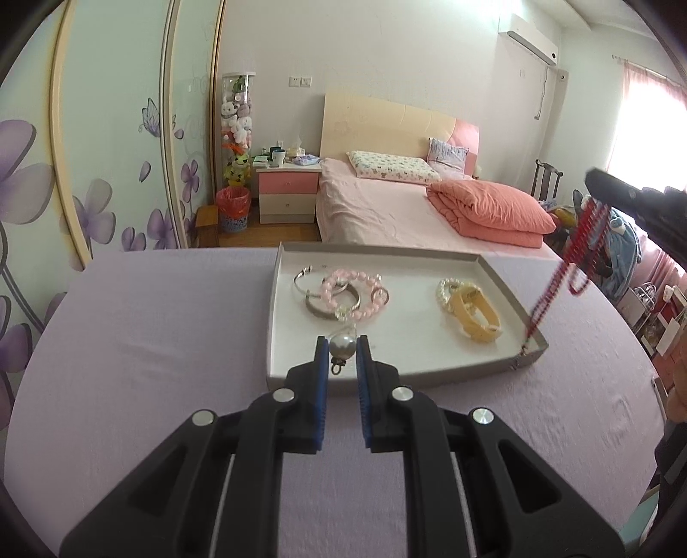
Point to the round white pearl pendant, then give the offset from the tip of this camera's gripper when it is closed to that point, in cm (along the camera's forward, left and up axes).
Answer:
[342,344], offset (-1.1, 0.0, 0.5)

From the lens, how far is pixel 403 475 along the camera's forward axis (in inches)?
6.62

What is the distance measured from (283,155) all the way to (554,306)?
6.136 feet

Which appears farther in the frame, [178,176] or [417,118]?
[417,118]

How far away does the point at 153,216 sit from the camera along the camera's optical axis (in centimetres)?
100.5

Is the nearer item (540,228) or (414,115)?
(540,228)

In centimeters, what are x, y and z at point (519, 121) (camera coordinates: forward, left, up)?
(200.3, -194.5, 173.7)

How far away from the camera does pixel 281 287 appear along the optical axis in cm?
32.3

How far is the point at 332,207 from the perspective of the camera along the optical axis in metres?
1.445

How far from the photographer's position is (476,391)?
238mm

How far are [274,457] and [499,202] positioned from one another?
4.826 feet

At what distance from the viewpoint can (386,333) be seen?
11.49 inches

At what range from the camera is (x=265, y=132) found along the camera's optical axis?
1.817m

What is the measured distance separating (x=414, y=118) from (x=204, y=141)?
1.701 meters

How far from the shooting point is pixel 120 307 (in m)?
0.256

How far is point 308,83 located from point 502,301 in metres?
2.083

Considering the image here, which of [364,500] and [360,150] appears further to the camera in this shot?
[360,150]

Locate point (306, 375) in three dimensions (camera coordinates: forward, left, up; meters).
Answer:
(0.092, 0.013, -0.035)
